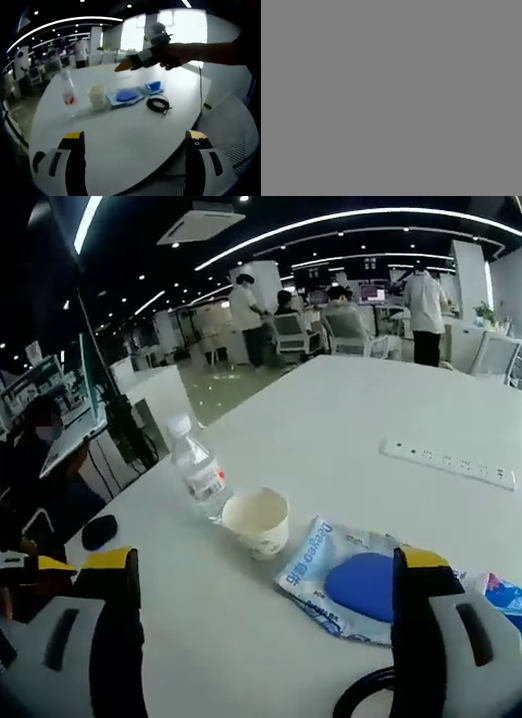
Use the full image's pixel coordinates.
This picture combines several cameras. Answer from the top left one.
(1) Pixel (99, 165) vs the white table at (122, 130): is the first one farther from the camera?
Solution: No
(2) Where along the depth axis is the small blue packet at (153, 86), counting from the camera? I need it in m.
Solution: 0.518 m
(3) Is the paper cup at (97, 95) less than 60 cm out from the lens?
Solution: Yes
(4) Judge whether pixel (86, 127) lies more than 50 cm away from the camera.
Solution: No
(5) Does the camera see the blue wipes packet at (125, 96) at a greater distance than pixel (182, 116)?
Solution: Yes
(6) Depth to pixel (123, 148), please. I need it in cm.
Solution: 20.5 cm
